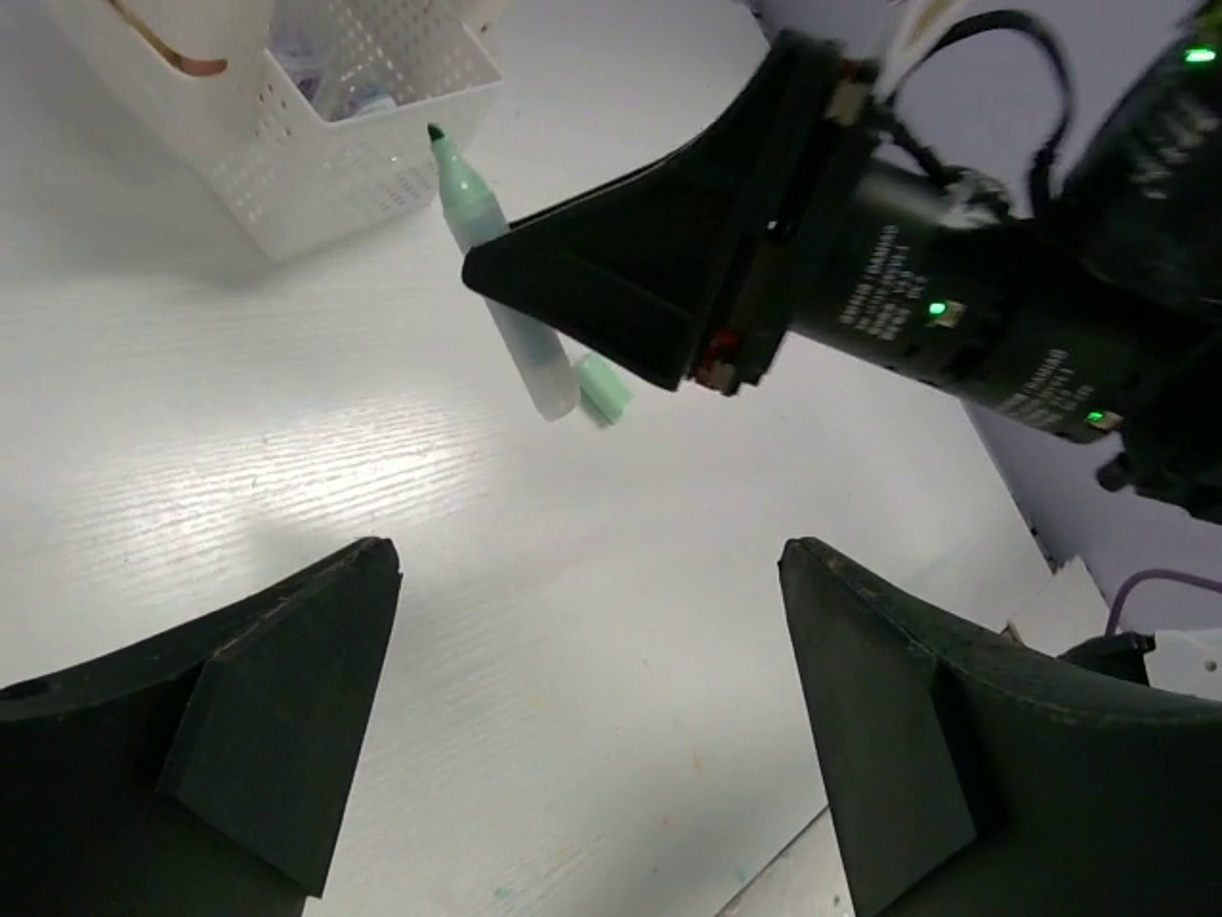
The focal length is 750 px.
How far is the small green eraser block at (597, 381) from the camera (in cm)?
46.9
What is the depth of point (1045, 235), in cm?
19.4
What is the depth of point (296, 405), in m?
0.361
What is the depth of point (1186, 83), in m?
0.157
